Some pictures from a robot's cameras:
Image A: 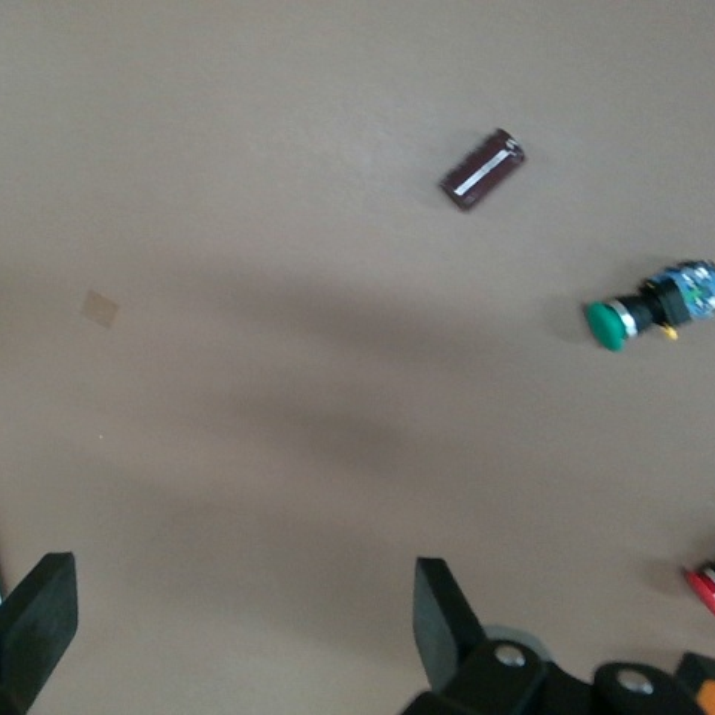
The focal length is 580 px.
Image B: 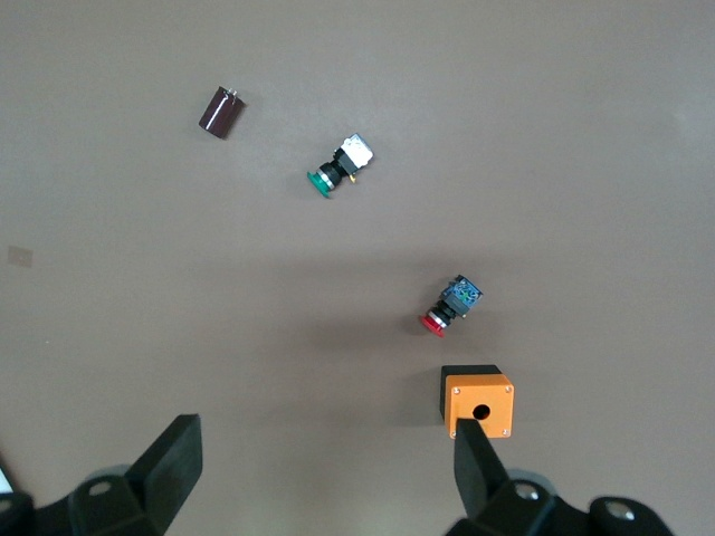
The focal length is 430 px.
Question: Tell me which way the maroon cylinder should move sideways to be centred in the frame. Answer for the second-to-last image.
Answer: left

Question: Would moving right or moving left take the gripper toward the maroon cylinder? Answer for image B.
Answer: left

